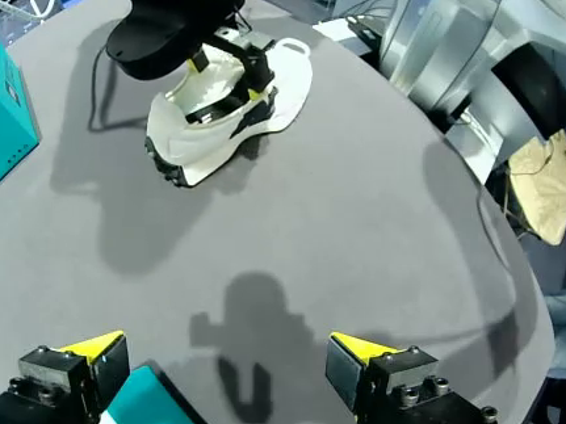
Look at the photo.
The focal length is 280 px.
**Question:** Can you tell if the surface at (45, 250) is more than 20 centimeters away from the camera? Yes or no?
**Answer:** yes

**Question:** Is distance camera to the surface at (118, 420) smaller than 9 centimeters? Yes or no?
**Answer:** no

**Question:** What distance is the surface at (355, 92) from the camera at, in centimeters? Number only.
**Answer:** 46.1

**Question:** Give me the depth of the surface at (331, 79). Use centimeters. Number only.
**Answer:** 46.4

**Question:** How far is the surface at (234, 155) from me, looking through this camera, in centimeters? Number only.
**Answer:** 37.3

